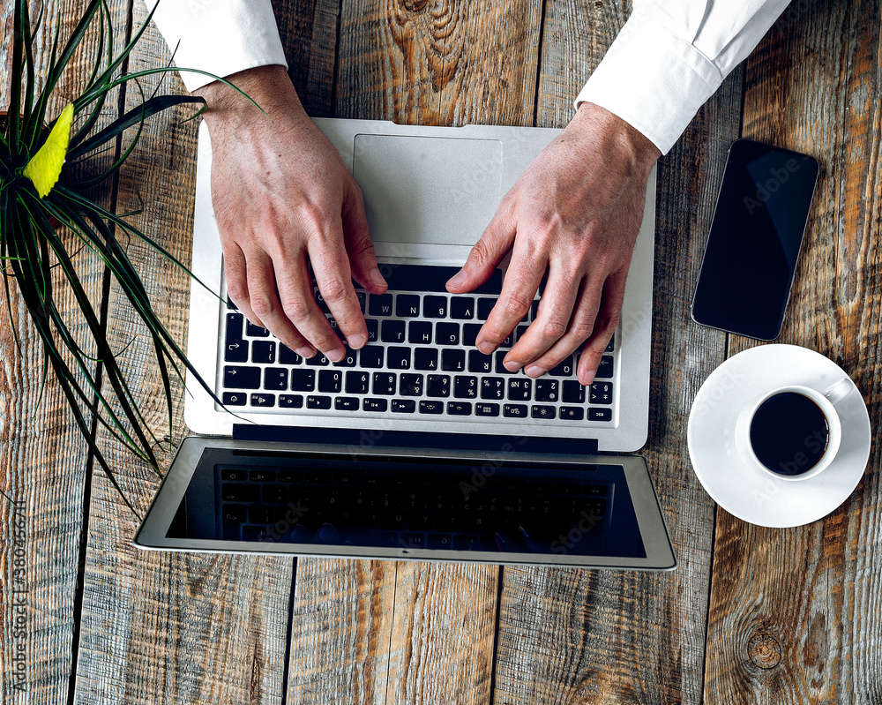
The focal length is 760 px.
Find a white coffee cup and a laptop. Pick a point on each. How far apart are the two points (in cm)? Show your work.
White coffee cup: at (825, 408), depth ≈ 51.8 cm
Laptop: at (413, 393), depth ≈ 53.4 cm
Difference across the image ≈ 27.9 cm
Depth difference = 53.4 - 51.8 = 1.6 cm
Distance = sqrt(difference across the image^2 + depth difference^2) = sqrt(27.9^2 + 1.6^2) = 27.9 cm
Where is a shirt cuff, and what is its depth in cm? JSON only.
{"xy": [652, 80], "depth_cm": 51.7}
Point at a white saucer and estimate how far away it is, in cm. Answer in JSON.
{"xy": [750, 479], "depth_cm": 54.1}
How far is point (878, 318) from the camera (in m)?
0.569
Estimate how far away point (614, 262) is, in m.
0.529
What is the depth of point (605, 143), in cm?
53.0
